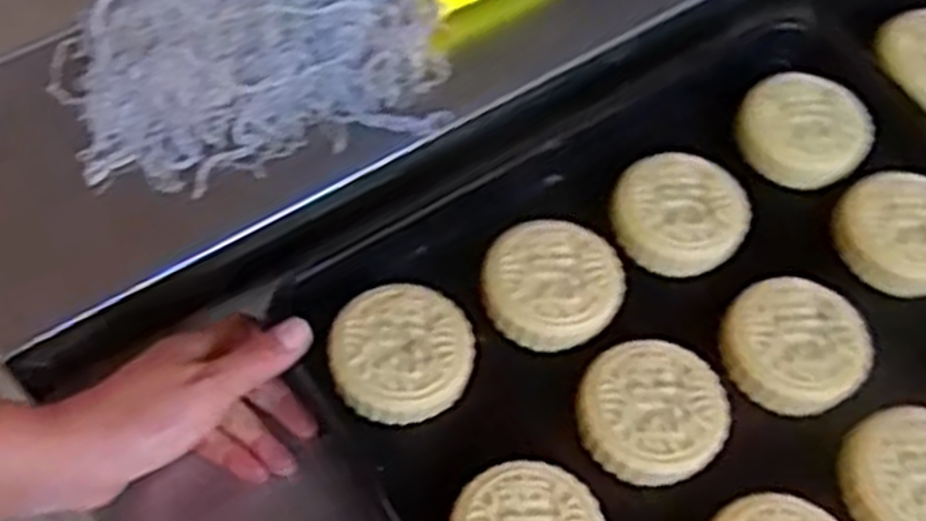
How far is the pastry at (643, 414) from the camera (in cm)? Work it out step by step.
Endpoints: (575, 412), (731, 412)
Physical size ≈ 8.0 cm
Apparent size = 731 − 575 = 156 px
Focal length ≈ 1040 px
Distance = focal length × physical size ÷ apparent size = 1040 × 8.0 ÷ 156 = 53.3 cm
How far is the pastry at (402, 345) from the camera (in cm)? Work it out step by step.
Endpoints: (326, 354), (476, 354)
Physical size ≈ 7.8 cm
Apparent size = 476 − 326 = 150 px
Distance = focal length × physical size ÷ apparent size = 1040 × 7.8 ÷ 150 = 54.1 cm
